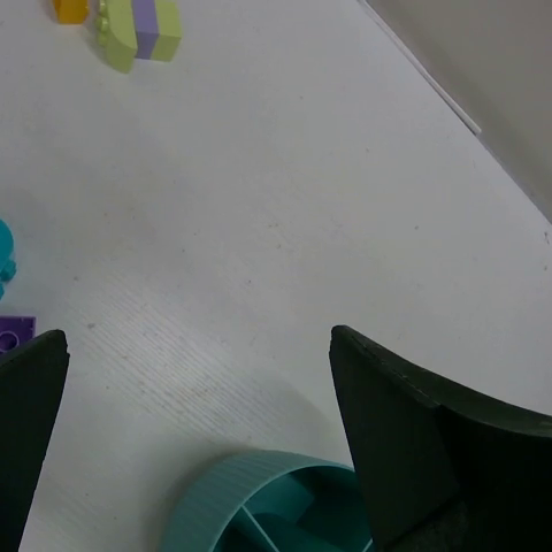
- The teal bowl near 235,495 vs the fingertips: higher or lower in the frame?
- lower
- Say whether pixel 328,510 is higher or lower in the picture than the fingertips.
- lower
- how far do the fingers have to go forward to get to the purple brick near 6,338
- approx. 6.9 cm
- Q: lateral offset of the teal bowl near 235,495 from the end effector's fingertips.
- 1.7 cm right
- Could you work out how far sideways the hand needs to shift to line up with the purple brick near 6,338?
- 12.1 cm left
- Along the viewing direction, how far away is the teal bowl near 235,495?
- approx. 24.6 cm
